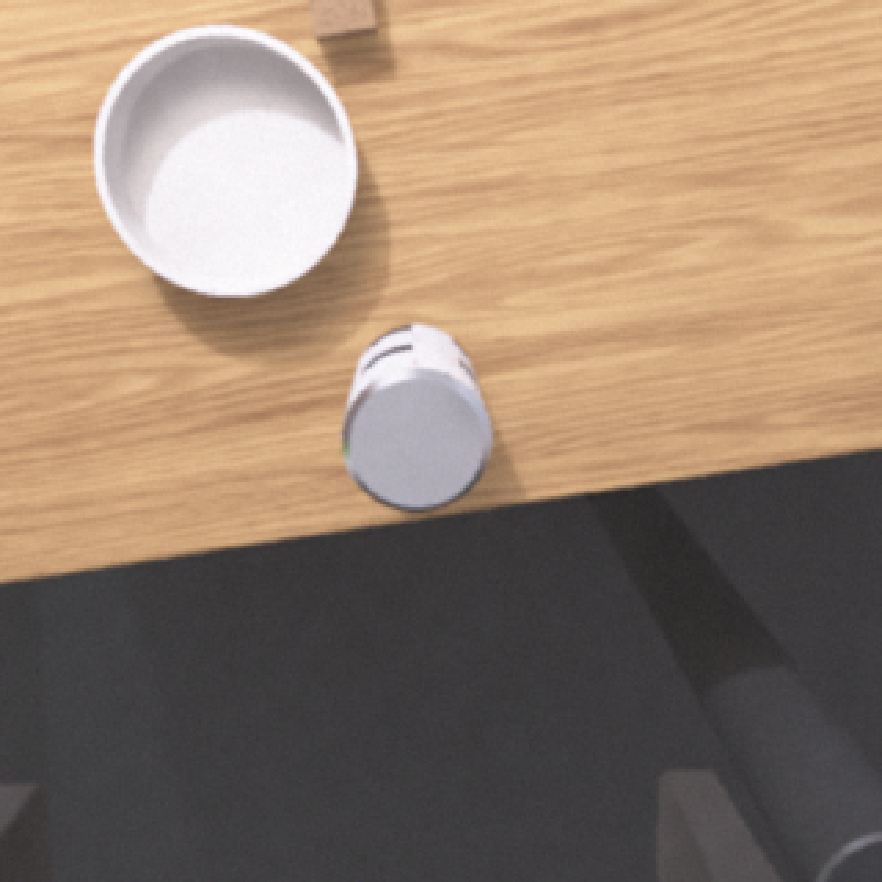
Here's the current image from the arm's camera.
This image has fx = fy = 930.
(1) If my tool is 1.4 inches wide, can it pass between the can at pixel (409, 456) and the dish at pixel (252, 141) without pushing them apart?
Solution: yes
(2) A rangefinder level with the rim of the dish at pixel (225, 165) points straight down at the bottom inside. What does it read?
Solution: 1.2 inches
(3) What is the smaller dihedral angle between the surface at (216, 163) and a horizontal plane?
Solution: 0°
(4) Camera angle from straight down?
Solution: 16°
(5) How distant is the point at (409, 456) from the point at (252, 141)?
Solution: 7.7 inches
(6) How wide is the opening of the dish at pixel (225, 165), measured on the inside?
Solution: 4.7 inches
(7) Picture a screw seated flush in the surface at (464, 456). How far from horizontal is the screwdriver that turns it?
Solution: 89°
